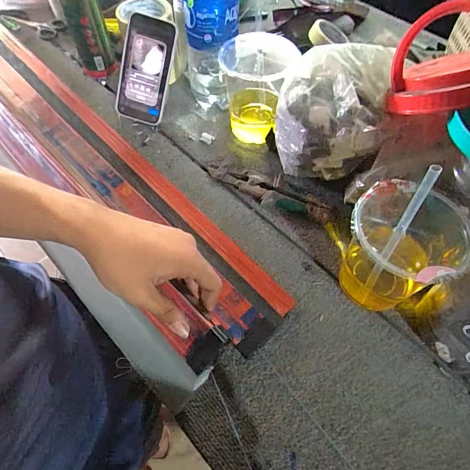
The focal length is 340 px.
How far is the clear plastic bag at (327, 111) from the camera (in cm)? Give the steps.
Opposite edges: (334, 44), (334, 179)
True span across the line of sight: about 17.9 cm
Span in pixels = 179 - 44 = 135 px
Distance = focal length * true span / span in pixels = 340 * 17.9 / 135 = 45.1 cm
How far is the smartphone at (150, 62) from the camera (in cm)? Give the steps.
Opposite edges: (155, 17), (135, 121)
True span across the line of sight: about 18.0 cm
Span in pixels = sqrt((155 - 135)^2 + (121 - 17)^2) = 106 px
Distance = focal length * true span / span in pixels = 340 * 18.0 / 106 = 57.7 cm
